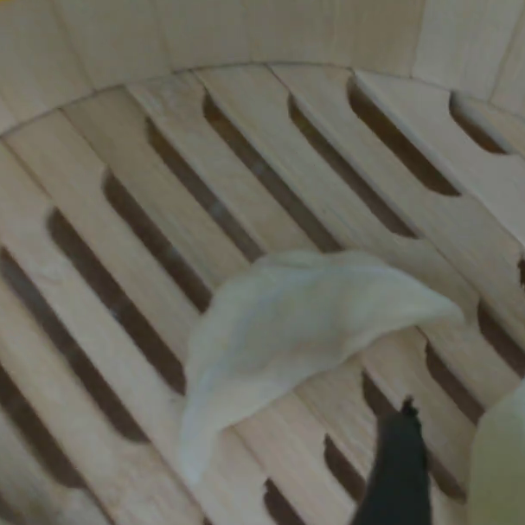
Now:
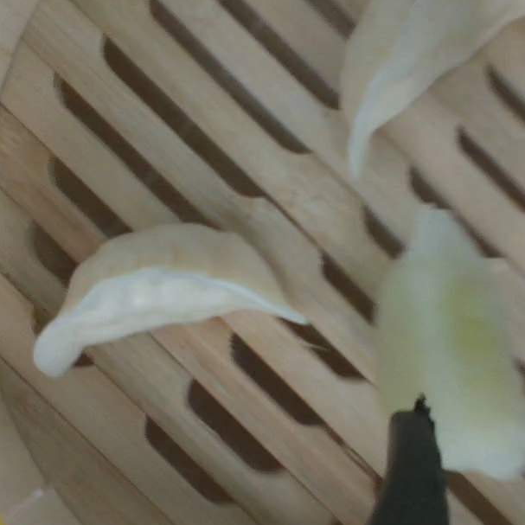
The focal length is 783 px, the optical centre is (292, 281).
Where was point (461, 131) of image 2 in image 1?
[329, 443]
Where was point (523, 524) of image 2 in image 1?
out of view
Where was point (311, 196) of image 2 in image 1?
[137, 497]
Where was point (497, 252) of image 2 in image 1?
out of view
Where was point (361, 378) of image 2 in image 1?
out of view
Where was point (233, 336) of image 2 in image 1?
out of view
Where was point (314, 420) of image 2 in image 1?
out of view
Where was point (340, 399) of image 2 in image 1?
out of view
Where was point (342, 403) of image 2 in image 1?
out of view
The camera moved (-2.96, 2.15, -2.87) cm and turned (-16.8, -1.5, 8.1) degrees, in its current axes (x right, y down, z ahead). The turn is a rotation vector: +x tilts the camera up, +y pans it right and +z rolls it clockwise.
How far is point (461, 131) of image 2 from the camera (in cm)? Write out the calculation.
Match in image 1: (329, 443)
Lens distortion: small
With the camera's turn undone = (329, 443) rotated by (16.8, 1.5, -8.1) degrees = (355, 204)
Disparity in x = 355 - 461 = -106 px
Pixels from centre = 355 - 292 = 63 px
Depth = (focal length × move right - pixels from centre × move ahead) / disparity = (783 × (-2.96) - 63 × (-2.87)) / (-106) = (-2317.68 - (-180.81)) / (-106) = -2136.87 / (-106) = 20.2 cm
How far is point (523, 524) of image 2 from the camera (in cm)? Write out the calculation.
Match in image 1: out of view, so can't triangulate
Depth ≈ 20.2 cm
